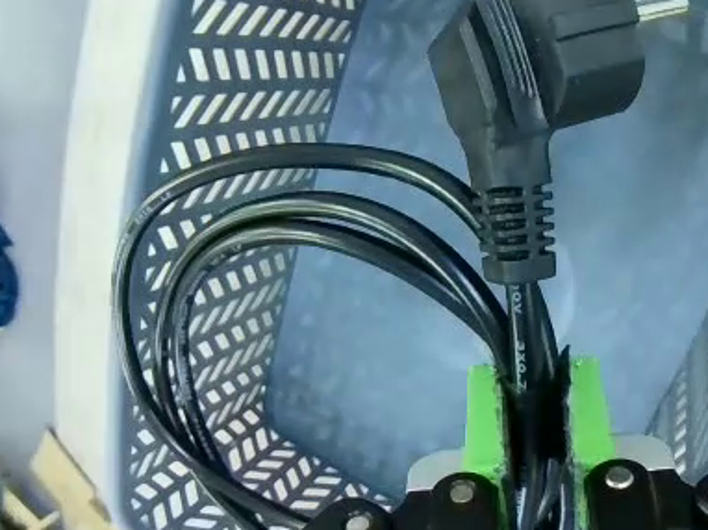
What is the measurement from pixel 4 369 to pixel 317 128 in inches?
98.29

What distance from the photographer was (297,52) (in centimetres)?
28.3

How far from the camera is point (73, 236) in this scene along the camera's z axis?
1933 millimetres

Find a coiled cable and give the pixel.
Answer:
(499, 219)

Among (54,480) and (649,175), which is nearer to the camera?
(649,175)

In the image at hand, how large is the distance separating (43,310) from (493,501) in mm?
2294

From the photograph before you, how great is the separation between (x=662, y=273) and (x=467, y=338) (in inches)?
4.00

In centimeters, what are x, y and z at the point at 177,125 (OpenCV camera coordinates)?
(-6.7, -5.2, 24.5)

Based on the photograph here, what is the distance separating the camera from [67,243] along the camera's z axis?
195.4 cm

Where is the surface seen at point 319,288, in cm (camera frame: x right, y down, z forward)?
(-1.9, 1.2, 36.4)

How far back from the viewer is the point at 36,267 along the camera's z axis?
2.077 metres

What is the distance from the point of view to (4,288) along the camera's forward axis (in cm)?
212.2

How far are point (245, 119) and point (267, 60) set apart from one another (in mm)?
26

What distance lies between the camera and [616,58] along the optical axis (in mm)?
106

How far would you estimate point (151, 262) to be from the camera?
0.873ft

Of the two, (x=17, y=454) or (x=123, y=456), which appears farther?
(x=17, y=454)

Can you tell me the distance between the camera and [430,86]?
30.2cm

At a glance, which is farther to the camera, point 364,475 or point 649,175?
point 364,475
